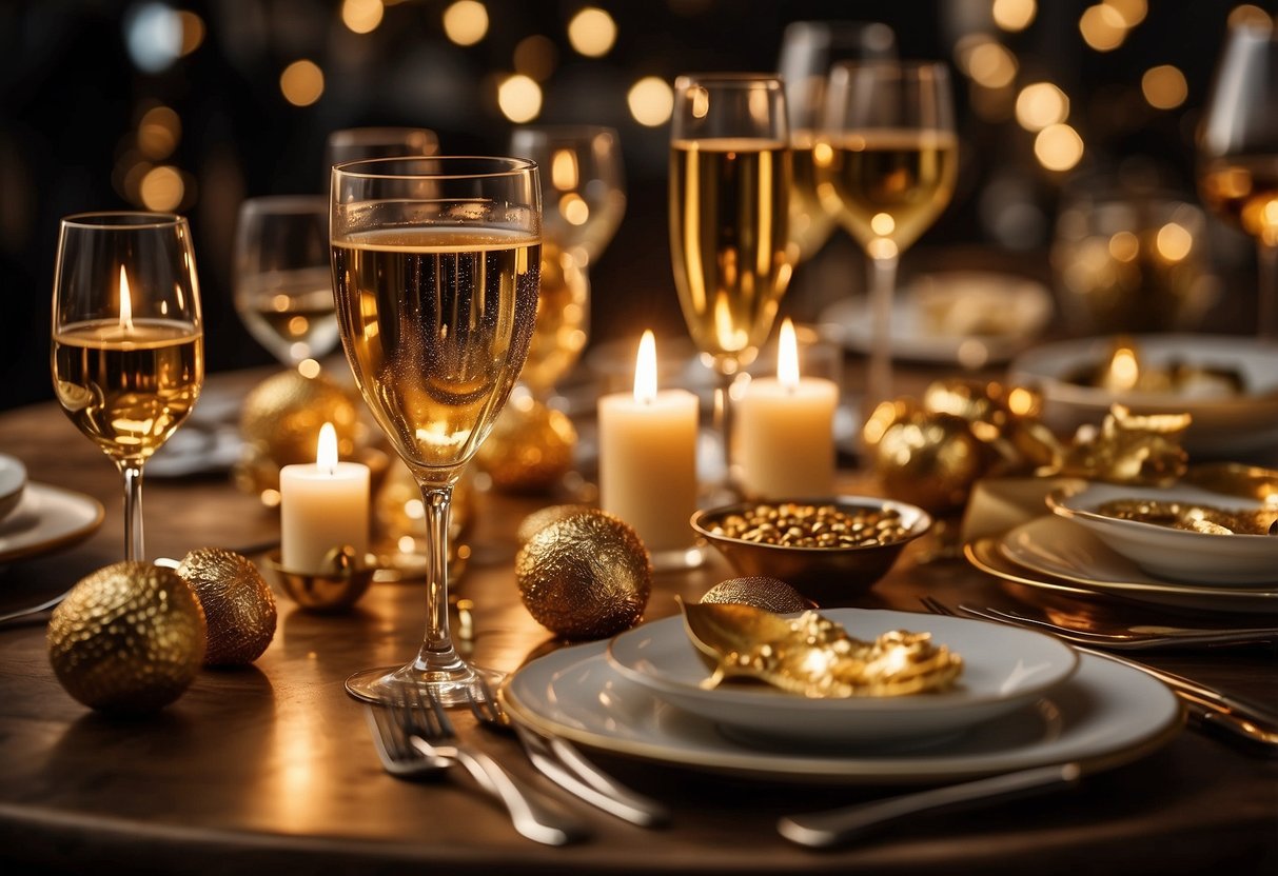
Input: Give me the direct distance from the lit candle at 648,456 to the gold leaf garnish at 816,654. Answer in cm.
Output: around 34.1 centimetres
Input: Give me the direct distance from the bowl of nuts at 814,541 to the white shallow bowl at 853,719. Answer in cm.
Output: around 27.7 centimetres
Input: Give me the direct distance from the wine glass at 433,341 to the white ceramic dish at 998,744. Answer in cm.
Output: around 28.6 centimetres
Input: gripper aperture needed for the lit candle at 648,456 in cm?
Output: around 4.9 centimetres
Input: Estimate the wine glass at 433,341's real width, not how big it looks in the image. Answer in cm.
Output: around 7.6 centimetres
Input: Guess the length of the white shallow bowl at 853,719. Answer in cm.
Output: around 16.8 centimetres
Input: Check which is bigger: the white ceramic dish at 998,744 or the bowl of nuts at 814,541.
Output: the white ceramic dish
